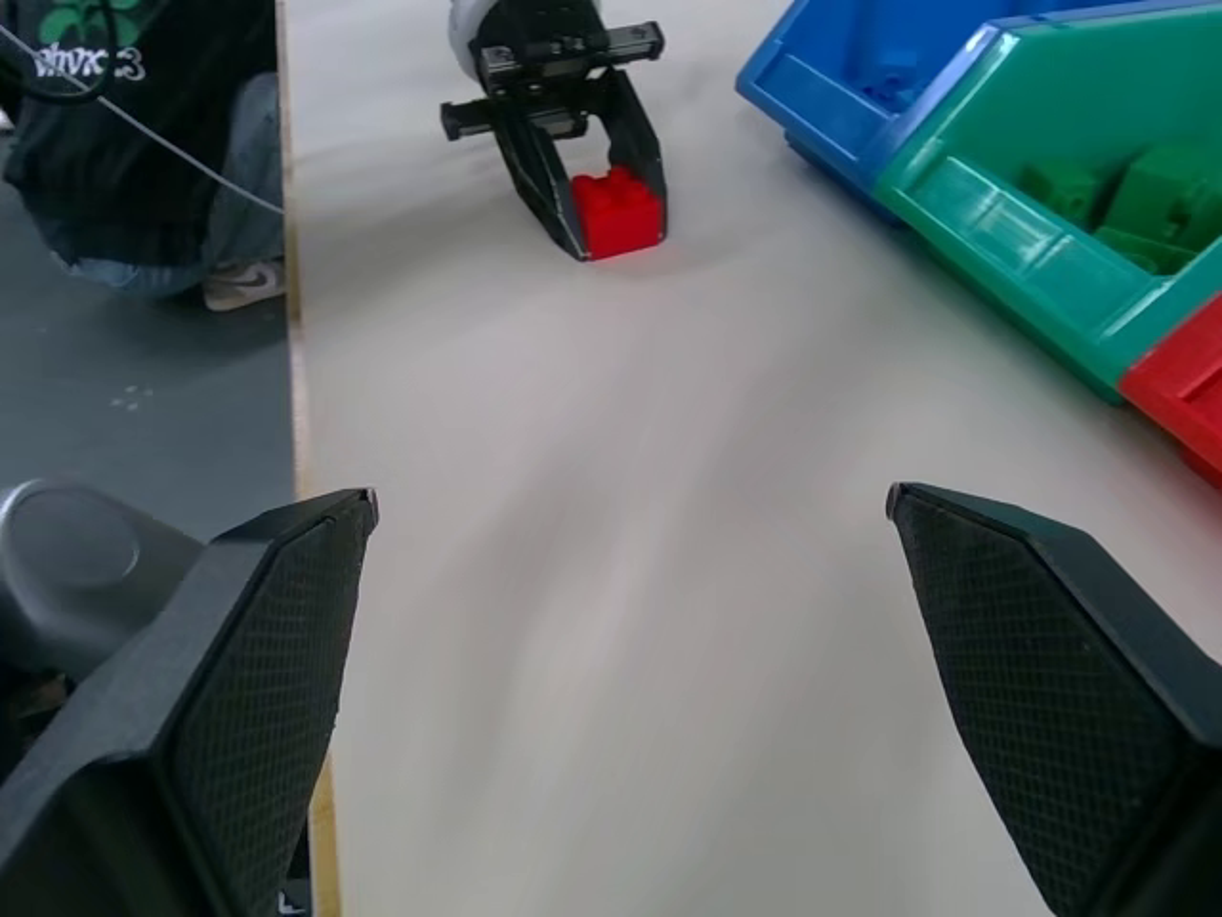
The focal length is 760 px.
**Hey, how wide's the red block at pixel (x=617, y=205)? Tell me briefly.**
I'd put it at 1.2 inches.

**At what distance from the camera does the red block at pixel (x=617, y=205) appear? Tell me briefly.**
Somewhere near 11.3 inches.

